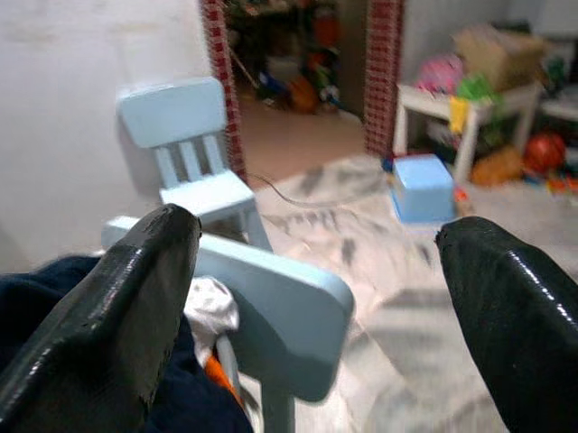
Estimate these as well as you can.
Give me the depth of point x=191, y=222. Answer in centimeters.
The camera is 9.6 centimeters from point x=191, y=222.
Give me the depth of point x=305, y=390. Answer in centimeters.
The camera is 40.3 centimeters from point x=305, y=390.
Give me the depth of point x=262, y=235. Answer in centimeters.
The camera is 125.1 centimeters from point x=262, y=235.
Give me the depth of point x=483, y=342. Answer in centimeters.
The camera is 8.0 centimeters from point x=483, y=342.
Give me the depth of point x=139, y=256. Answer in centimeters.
The camera is 6.9 centimeters from point x=139, y=256.
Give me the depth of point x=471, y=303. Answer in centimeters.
The camera is 8.5 centimeters from point x=471, y=303.
